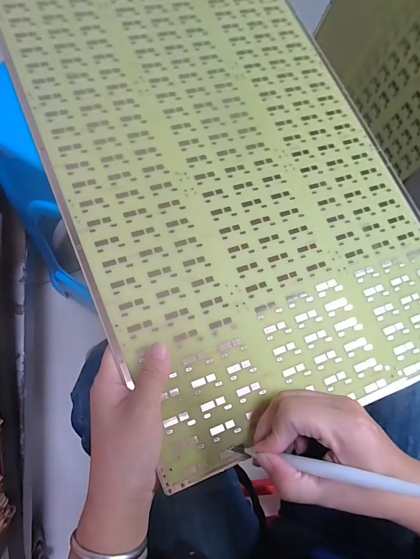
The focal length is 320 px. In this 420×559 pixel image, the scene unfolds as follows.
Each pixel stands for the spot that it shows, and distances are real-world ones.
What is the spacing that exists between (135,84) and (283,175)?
0.17 meters

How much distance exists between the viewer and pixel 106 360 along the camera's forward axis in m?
0.23

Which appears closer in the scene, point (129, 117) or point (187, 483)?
point (187, 483)

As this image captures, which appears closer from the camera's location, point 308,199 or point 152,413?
point 152,413

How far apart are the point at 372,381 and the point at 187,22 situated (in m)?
0.41

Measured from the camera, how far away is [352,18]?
637mm

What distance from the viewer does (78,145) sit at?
1.022 feet

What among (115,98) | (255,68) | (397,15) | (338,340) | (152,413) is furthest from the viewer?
(397,15)

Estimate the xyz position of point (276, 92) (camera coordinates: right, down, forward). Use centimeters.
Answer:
(6.6, -18.2, 39.3)

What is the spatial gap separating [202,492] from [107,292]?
0.21m

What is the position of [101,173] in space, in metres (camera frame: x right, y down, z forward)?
(-0.096, -0.085, 0.304)

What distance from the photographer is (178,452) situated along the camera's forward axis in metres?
0.22

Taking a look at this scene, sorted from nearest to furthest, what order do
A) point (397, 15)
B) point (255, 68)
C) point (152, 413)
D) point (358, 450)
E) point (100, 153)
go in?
point (358, 450) < point (152, 413) < point (100, 153) < point (255, 68) < point (397, 15)

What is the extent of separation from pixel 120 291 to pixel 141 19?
0.30 m

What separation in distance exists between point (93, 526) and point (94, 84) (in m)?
0.38

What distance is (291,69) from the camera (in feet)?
1.36

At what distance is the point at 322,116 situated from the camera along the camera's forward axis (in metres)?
0.39

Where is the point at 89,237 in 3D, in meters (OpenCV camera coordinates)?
(-0.100, -0.029, 0.274)

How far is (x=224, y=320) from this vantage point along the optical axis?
0.27 meters

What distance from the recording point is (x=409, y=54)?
0.58m

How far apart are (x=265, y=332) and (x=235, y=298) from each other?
3.9 centimetres

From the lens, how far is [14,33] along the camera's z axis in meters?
0.35

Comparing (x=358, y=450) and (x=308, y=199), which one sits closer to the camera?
(x=358, y=450)
